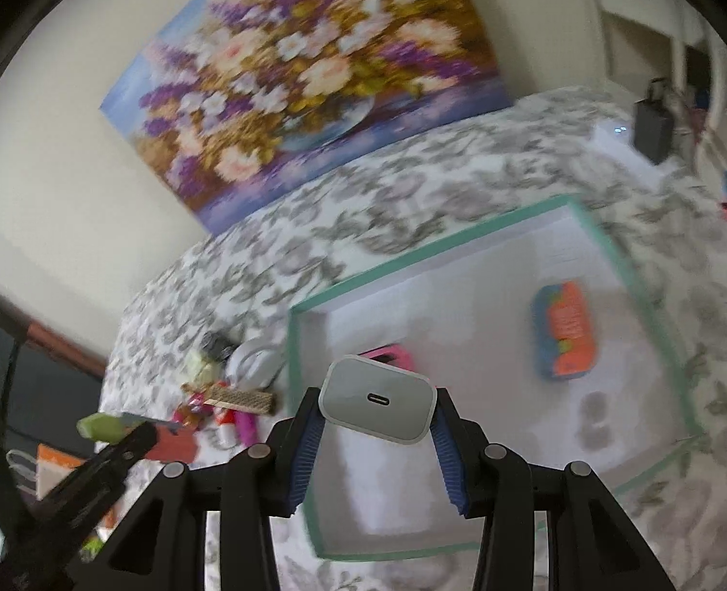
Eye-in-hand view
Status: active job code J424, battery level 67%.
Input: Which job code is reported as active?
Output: The active job code is J424.
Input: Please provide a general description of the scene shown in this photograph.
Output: A black gripper holds a pale grey, rounded object with a small dark slot above a shallow white tray with a green rim. The tray rests on a surface covered with a grey and white floral pattern and contains a pink object and a blue and orange one. A cluster of small items lies to the left, and a colourful picture of flowers stands behind.
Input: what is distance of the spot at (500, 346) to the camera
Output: About 0.208 m from the camera.
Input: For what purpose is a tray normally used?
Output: A tray is normally used for holding or carrying items.
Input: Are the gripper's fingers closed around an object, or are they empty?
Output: The fingers are closed around a pale grey, rounded object.
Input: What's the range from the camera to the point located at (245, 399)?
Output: 0.273 m, roughly.
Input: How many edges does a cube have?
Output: Twelve edges
